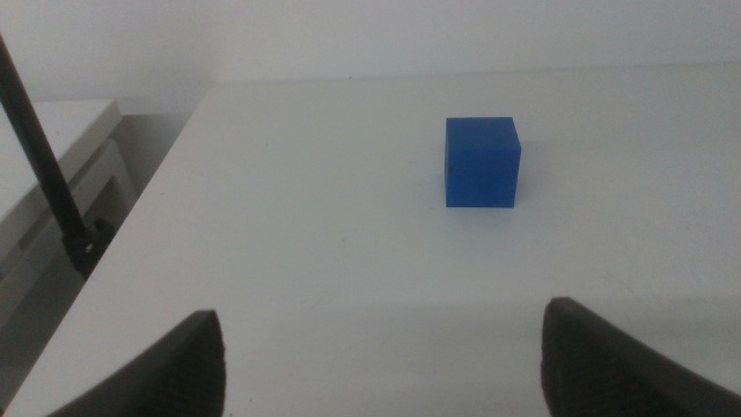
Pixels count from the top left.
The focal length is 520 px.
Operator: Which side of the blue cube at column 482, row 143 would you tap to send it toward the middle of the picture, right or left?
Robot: Right.
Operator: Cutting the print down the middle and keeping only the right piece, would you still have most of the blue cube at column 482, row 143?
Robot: Yes.
